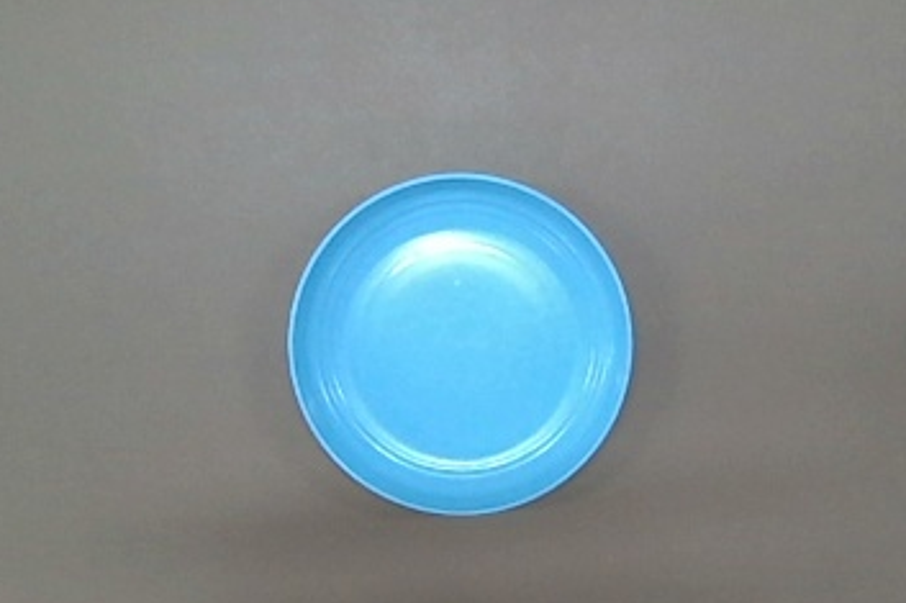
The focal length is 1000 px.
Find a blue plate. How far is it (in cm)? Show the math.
Pixel: (460, 337)
Endpoints: (340, 224), (581, 465)
Size in the image = √((581 - 340)² + (465 - 224)²) = 341 px
Physical size ≈ 19.7 cm
Distance = focal length · physical size / size in the image = 1000 · 19.7 / 341 = 57.8 cm
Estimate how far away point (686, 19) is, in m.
0.578
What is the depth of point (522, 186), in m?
0.587
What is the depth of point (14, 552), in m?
0.606
